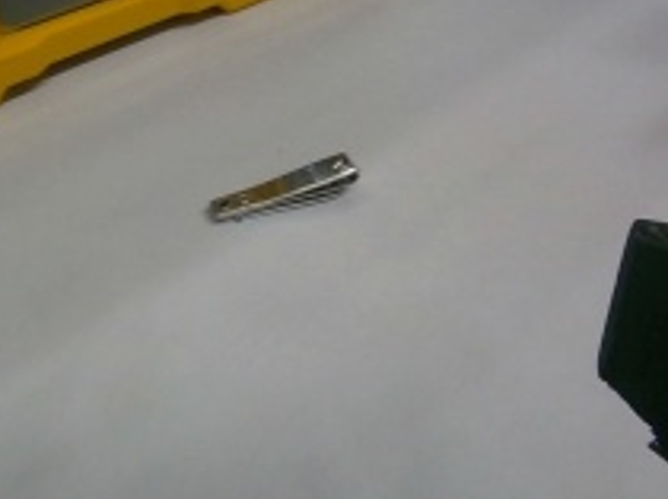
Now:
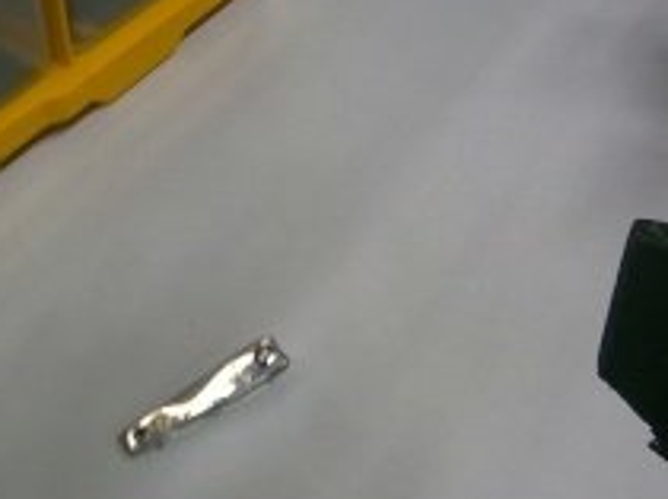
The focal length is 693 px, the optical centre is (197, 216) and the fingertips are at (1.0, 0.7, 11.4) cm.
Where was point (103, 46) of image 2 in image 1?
out of view
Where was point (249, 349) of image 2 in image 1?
[325, 165]
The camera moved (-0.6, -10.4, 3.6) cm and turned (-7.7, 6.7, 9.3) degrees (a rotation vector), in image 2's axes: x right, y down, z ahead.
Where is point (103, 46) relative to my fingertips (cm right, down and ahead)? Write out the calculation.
In image 1: out of view, so can't triangulate
Depth ≈ 30.1 cm
Right of the camera = (x − centre x) × depth ÷ focal length = (103 − 197) × 30.1 ÷ 693 = -4.1 cm
Down from the camera = (y − centre y) × depth ÷ focal length = (46 − 216) × 30.1 ÷ 693 = -7.4 cm
Offset = (right, down, depth) − fingertips = (-4.1, -7.4, 30.1) − (1.0, 0.7, 11.4) = (-5.1, -8.1, 18.7) cm
If I closed now, would that point be between the fingertips? no
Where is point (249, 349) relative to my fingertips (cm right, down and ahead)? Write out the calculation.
In image 1: (325, 165)
Lens distortion: small
Corrected for the turn = (325, 165) rotated by (7.7, -6.7, -9.3) degrees = (227, 58)
Shift in y = 58 − 349 = -291 px
Pixels from centre = 58 − 216 = -158 px
Depth = (focal length × move down − pixels from centre × move ahead) ÷ shift = (693 × (-10.4) − (-158) × 3.6) ÷ (-291) = (-7207.2 − (-568.8)) ÷ (-291) = -6638.4 ÷ (-291) = 22.8 cm
Right of the camera = (x − centre x) × depth ÷ focal length = (249 − 197) × 22.8 ÷ 693 = 1.7 cm
Down from the camera = (y − centre y) × depth ÷ focal length = (349 − 216) × 22.8 ÷ 693 = 4.4 cm
Offset = (right, down, depth) − fingertips = (1.7, 4.4, 22.8) − (1.0, 0.7, 11.4) = (0.7, 3.7, 11.4) cm
If I closed now, would that point be between the fingertips? no
